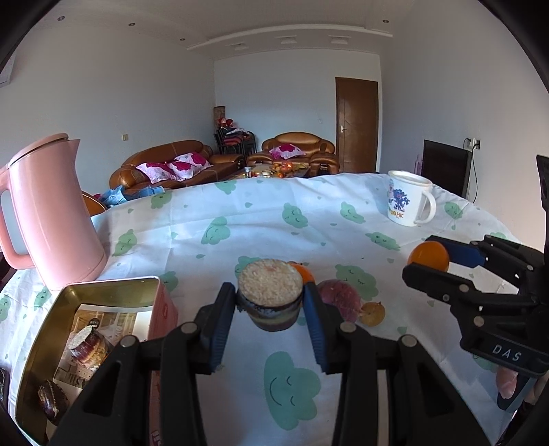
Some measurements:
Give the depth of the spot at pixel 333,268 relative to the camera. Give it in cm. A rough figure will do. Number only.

26

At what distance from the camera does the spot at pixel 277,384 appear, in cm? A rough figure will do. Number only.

13

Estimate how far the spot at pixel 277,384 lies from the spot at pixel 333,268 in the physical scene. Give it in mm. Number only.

164

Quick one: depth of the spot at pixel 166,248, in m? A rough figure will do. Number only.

0.31

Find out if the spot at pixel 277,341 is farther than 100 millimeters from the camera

Yes.

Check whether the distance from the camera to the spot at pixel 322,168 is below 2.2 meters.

No.

